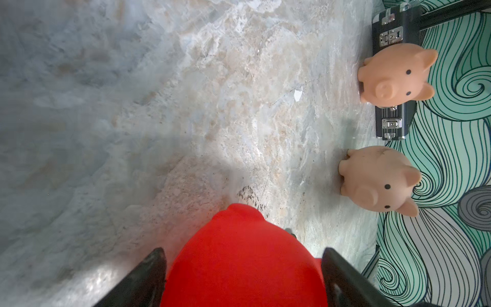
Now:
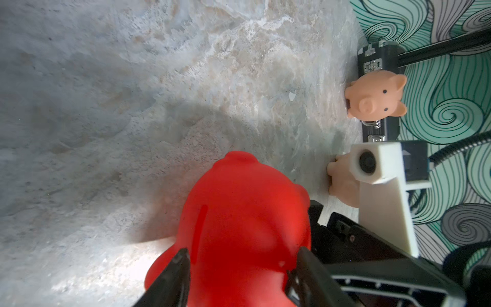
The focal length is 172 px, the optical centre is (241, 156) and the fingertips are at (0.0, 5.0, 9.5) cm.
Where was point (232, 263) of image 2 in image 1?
out of view
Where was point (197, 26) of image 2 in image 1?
[161, 28]
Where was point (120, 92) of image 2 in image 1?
[48, 158]
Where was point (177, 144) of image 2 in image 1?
[152, 202]
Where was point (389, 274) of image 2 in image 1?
out of view
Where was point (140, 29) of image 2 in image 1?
[65, 51]
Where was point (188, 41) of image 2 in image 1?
[148, 54]
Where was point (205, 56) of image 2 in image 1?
[178, 70]
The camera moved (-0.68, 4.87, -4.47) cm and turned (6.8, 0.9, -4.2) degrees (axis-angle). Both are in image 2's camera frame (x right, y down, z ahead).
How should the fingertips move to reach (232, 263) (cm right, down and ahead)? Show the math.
Match in image 1: out of view, so can't triangulate
Estimated depth ≈ 9.2 cm
Right of the camera ≈ -0.5 cm
Down from the camera ≈ 5.3 cm
Offset = (right, down, depth) - fingertips = (-0.5, 5.3, 9.2) - (0.0, 5.0, 9.5) = (-0.5, 0.3, -0.3) cm
Is that point where the fingertips would close? yes
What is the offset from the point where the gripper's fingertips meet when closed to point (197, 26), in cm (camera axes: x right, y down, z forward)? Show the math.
Match in image 1: (161, 28)
Lens distortion: small, but non-square pixels can throw off triangulation
Estimated depth ≈ 16.7 cm
Right of the camera ≈ -4.3 cm
Down from the camera ≈ -11.8 cm
Offset = (right, down, depth) - fingertips = (-4.3, -11.8, 16.7) - (0.0, 5.0, 9.5) = (-4.3, -16.8, 7.2) cm
Is that point where the fingertips would close? no
